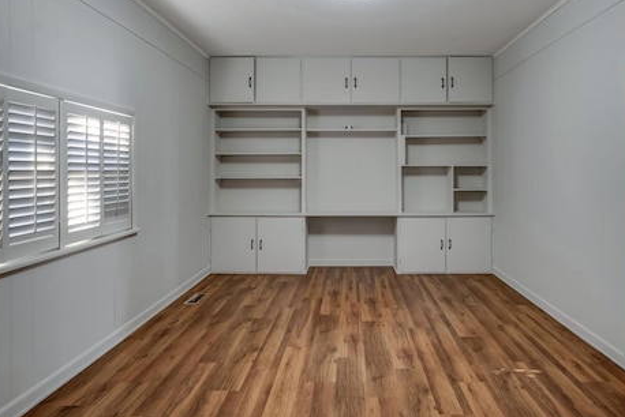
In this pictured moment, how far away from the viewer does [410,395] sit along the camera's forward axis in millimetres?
2225

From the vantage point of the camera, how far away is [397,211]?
4.71 meters

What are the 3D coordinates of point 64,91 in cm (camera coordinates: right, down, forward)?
(-149, -72, 244)

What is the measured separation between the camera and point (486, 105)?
4.48 m

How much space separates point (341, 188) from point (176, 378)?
308 centimetres

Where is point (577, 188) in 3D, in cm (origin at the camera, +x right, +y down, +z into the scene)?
(208, -15, 276)

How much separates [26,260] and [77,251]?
0.38 metres

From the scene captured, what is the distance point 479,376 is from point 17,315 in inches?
103

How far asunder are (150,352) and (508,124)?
4065 millimetres

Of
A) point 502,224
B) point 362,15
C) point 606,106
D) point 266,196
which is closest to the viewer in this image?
point 606,106

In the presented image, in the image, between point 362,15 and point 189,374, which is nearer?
point 189,374

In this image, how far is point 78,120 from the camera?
258 cm

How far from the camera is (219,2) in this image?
3122 millimetres

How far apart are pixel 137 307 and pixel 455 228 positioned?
3.50 m

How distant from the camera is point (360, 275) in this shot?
4.77 meters

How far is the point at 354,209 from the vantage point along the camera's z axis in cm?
504

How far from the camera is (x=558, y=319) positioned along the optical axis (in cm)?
312

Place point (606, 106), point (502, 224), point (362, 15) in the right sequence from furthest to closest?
1. point (502, 224)
2. point (362, 15)
3. point (606, 106)

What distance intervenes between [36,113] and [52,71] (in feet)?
1.00

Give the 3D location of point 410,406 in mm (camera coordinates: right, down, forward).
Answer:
(544, 1074, 2126)

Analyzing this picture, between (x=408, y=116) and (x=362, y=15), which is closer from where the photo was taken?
(x=362, y=15)

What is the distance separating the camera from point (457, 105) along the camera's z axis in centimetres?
449

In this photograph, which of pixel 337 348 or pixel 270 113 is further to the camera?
pixel 270 113
